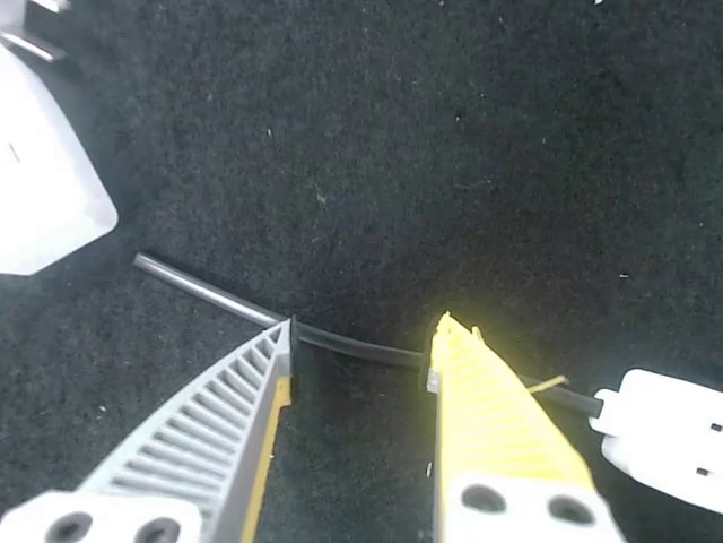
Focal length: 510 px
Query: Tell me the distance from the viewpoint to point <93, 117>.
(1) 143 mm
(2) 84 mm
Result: (1) 143 mm
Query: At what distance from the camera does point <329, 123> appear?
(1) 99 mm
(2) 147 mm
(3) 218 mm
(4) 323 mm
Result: (2) 147 mm
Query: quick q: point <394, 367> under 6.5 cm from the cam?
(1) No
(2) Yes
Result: (1) No
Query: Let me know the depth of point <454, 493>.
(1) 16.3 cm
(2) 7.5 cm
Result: (2) 7.5 cm
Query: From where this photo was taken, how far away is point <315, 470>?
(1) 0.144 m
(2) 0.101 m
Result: (1) 0.144 m
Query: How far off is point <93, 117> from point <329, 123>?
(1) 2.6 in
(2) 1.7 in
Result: (1) 2.6 in
